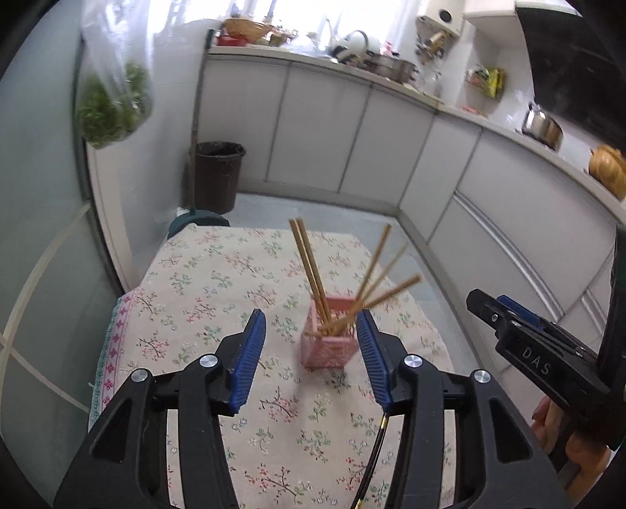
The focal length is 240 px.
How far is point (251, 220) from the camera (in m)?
1.095
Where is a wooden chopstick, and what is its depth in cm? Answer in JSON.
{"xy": [301, 223], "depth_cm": 30.6}
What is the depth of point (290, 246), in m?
0.553
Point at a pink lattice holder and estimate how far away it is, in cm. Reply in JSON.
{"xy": [327, 351], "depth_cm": 31.6}
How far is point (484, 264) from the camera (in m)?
0.757
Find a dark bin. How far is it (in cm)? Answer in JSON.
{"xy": [218, 159], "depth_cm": 86.0}
